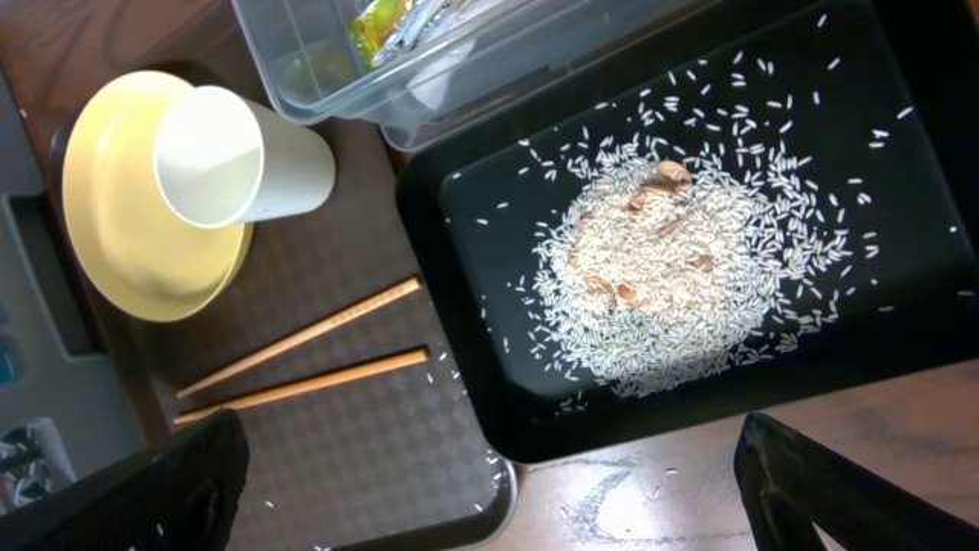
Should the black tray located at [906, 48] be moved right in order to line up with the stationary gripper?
No.
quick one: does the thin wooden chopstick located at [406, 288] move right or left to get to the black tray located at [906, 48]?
Right.
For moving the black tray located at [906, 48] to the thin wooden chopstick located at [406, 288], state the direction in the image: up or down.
Down.
